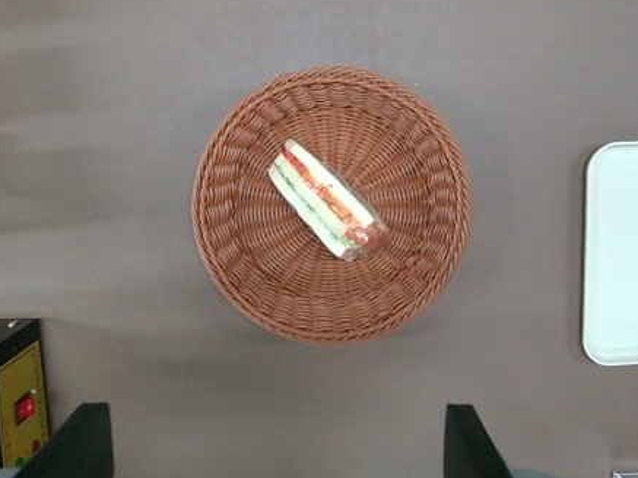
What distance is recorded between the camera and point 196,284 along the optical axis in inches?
25.03

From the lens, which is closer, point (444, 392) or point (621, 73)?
point (621, 73)

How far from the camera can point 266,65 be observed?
59.6cm

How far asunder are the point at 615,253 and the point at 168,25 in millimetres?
546

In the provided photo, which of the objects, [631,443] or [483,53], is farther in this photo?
[631,443]

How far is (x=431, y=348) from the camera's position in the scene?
0.651 m

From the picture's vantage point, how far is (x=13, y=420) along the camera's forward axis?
0.584 meters

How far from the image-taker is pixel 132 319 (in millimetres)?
642

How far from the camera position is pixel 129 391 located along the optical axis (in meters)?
0.657

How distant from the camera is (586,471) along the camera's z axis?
0.683 meters

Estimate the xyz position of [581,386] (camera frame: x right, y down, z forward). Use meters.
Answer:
(0.308, 0.173, 0.660)

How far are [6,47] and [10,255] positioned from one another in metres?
0.221

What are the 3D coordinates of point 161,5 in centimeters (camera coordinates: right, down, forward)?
(-16.3, -24.2, 58.3)

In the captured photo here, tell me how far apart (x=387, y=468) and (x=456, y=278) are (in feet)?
0.791

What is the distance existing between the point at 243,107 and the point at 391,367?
0.334m

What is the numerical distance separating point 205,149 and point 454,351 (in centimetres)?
35.8

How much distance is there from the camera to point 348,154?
60.0 cm

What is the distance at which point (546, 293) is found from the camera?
0.640 metres

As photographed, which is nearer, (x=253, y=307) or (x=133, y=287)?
(x=253, y=307)

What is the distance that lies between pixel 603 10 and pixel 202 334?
1.831 ft

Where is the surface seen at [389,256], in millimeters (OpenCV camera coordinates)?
(76, 19, 614)
